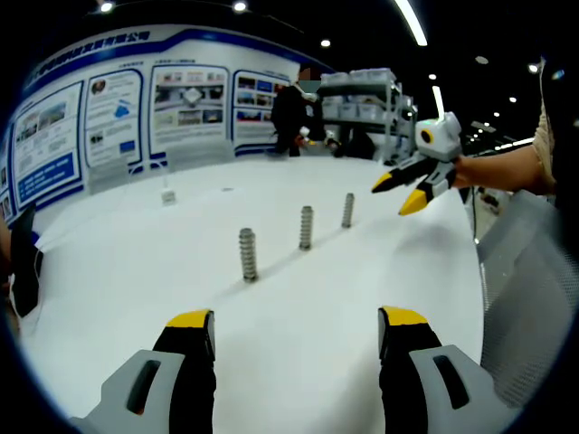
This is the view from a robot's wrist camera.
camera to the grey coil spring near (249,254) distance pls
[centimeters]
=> 17.5 cm
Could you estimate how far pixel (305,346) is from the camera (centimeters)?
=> 12.4 cm
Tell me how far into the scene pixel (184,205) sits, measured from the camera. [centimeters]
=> 38.9 cm
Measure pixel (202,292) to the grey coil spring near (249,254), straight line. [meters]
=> 0.065 m
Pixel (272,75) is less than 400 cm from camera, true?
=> yes
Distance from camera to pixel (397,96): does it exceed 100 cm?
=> yes
